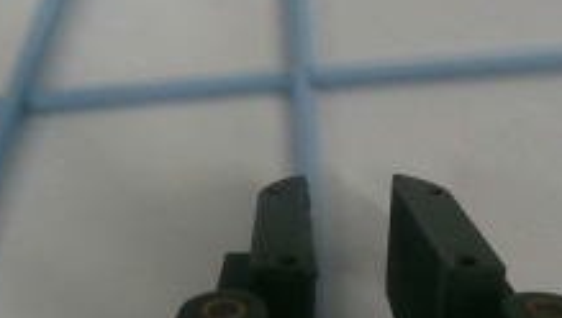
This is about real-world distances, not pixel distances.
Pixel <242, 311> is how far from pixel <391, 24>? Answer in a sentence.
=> Between pixel <391, 24> and pixel <242, 311>, the distance is 0.082 metres.
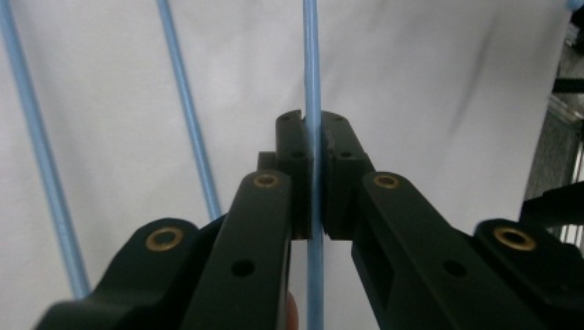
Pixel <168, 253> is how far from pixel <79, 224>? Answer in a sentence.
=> Between pixel <79, 224> and pixel <168, 253>, the distance is 0.070 metres.
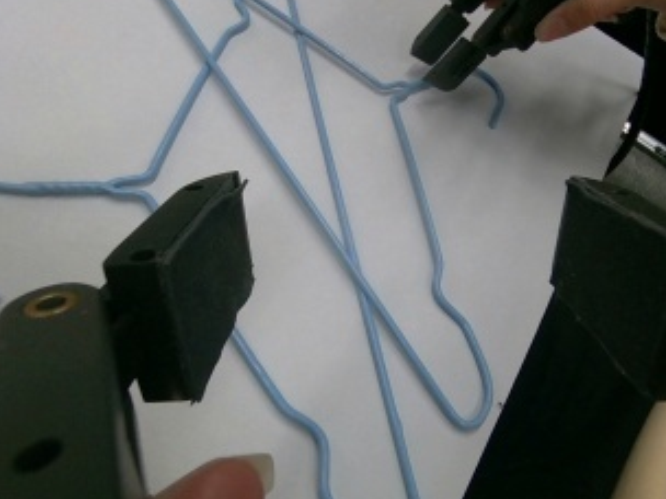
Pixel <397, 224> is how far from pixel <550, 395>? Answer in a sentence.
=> Between pixel <550, 395> and pixel <397, 224>, the distance is 0.153 metres.
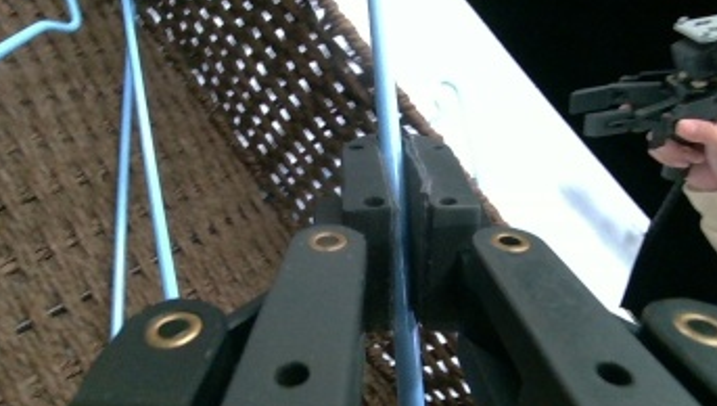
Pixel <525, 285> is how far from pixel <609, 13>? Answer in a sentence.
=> Between pixel <609, 13> and pixel <525, 285>, the distance is 1.195 metres.
